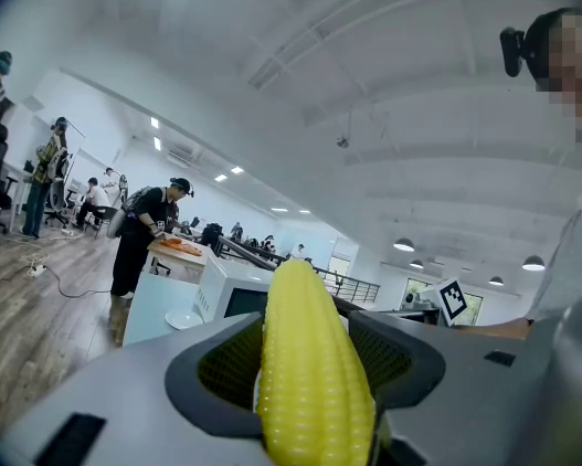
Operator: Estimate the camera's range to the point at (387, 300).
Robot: 5.58 m
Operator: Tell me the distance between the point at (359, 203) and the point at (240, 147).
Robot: 3.73 m
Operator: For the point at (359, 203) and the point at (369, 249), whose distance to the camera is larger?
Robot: The point at (369, 249)
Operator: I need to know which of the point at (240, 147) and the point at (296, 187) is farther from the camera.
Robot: The point at (296, 187)
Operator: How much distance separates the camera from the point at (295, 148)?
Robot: 2.97 m
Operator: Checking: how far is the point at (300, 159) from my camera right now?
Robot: 3.11 m
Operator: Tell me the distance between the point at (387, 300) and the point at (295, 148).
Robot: 6.16 m
